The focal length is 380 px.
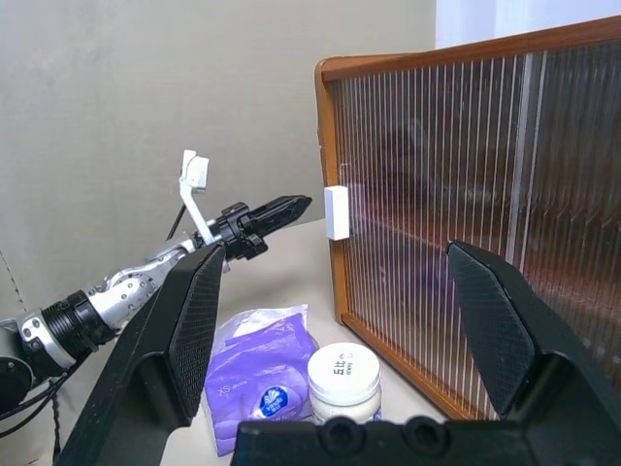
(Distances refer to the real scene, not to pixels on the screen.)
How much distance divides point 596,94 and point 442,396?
0.827 feet

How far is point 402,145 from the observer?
1.017ft

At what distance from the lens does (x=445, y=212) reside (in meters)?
0.284

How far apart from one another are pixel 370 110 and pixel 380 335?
9.01 inches

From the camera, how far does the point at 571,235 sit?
0.208 metres

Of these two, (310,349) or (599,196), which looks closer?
(599,196)

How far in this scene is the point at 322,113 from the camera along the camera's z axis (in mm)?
393

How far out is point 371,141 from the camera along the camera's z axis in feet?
1.141

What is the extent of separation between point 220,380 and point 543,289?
0.834 ft

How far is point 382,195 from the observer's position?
13.87 inches

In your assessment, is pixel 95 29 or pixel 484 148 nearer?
pixel 484 148

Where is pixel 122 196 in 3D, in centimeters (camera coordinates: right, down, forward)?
(-49.6, -9.6, 103.3)

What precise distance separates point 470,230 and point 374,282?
148 mm

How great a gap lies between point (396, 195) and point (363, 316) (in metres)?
0.161

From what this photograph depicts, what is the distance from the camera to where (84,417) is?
2.33 inches

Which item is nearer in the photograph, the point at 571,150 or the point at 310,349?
the point at 571,150

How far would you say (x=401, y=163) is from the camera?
0.317m

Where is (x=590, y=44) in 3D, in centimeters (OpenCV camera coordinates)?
(13.0, -8.6, 17.4)

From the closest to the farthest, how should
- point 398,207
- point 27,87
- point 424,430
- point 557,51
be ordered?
1. point 424,430
2. point 557,51
3. point 398,207
4. point 27,87

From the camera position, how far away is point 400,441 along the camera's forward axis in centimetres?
6.2

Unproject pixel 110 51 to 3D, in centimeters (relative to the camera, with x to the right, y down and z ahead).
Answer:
(-47.6, -43.9, 92.4)

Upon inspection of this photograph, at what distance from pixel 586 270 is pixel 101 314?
373mm

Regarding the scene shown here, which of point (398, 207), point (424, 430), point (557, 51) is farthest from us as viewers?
point (398, 207)
